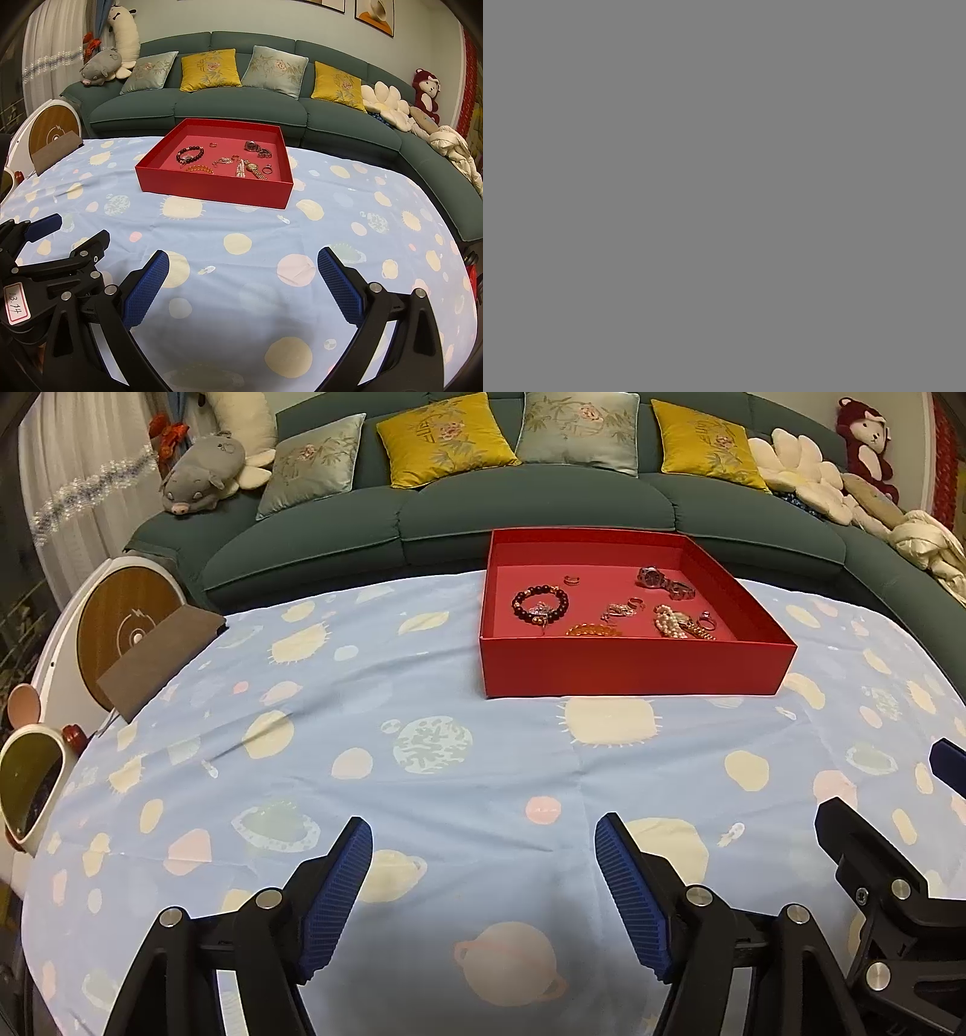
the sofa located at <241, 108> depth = 85.9 centimeters
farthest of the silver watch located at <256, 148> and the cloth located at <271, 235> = The silver watch
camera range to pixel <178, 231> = 23.2 centimeters
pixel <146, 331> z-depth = 12.9 centimeters
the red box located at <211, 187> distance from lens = 26.2 centimeters
